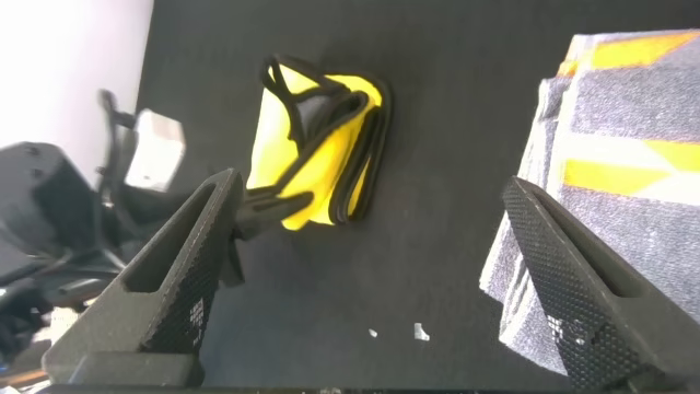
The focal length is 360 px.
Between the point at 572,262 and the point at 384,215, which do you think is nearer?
the point at 572,262

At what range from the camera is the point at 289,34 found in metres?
0.428

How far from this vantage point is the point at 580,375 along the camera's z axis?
0.272ft

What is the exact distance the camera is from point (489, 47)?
0.285m

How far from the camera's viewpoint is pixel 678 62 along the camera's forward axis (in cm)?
19.4

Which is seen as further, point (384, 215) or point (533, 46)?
point (384, 215)

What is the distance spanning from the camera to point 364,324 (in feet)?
1.085

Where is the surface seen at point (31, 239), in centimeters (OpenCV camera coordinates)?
(-19.5, 2.4, 21.6)

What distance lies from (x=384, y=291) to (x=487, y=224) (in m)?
0.109

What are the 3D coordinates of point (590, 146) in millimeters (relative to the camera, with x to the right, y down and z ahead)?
(143, -32, 207)

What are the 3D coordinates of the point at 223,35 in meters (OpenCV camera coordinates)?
(-0.180, -0.240, 0.512)

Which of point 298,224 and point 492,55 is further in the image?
point 298,224

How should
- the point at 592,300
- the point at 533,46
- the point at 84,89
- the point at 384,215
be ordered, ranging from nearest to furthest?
the point at 592,300, the point at 533,46, the point at 384,215, the point at 84,89

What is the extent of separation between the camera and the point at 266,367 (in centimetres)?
40.2

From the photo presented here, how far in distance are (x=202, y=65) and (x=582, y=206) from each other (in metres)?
0.532

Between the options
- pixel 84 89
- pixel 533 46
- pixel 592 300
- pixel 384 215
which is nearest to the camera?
pixel 592 300

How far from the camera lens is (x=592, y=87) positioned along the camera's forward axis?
0.700 ft

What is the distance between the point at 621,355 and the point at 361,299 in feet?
0.904

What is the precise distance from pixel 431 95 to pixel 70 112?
0.623 meters

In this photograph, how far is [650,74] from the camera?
199 millimetres

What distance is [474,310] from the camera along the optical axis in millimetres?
274

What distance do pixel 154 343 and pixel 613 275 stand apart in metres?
0.101

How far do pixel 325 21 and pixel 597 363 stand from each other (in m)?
0.402
